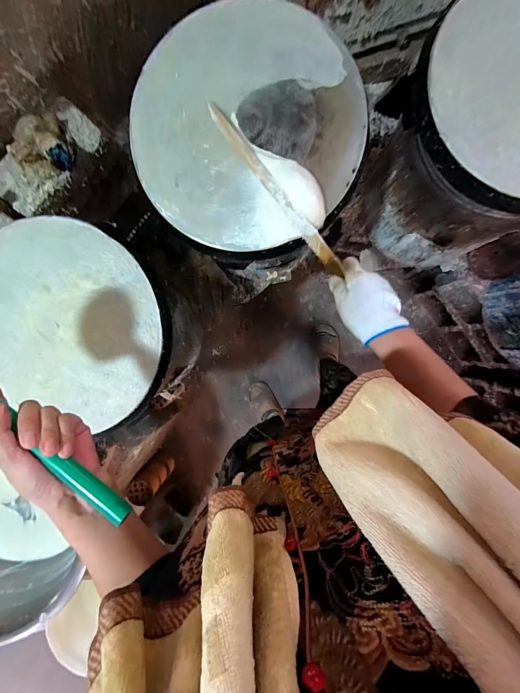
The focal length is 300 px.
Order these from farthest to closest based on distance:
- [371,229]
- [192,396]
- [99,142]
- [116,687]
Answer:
[192,396] > [371,229] > [99,142] > [116,687]

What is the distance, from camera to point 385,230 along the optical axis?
2.671 feet

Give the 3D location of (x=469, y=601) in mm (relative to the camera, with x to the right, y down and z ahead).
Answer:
(95, 116, 134)

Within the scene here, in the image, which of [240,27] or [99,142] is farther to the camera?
[99,142]

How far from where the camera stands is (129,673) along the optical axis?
15.2cm

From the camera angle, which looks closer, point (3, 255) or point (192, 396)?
point (3, 255)

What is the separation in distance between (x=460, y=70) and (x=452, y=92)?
0.033m

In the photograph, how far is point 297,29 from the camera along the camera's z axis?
0.474 metres

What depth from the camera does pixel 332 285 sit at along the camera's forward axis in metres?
0.493

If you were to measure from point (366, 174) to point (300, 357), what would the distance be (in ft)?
2.547

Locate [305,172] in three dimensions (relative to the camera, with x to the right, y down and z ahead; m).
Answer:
(0.069, -0.269, 0.477)

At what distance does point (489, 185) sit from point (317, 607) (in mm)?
613

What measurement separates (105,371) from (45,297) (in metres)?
0.163

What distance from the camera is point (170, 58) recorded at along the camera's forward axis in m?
0.483

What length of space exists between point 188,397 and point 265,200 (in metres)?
1.116

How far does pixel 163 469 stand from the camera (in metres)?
1.326

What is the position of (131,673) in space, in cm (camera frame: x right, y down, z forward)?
(-6.9, 17.5, 15.2)

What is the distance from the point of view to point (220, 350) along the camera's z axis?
1415mm

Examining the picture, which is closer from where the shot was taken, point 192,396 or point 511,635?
point 511,635

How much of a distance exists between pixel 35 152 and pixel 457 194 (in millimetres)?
797

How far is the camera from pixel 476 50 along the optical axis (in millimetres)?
486

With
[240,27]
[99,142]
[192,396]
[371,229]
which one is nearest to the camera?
[240,27]

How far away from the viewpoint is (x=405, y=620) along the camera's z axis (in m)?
0.155
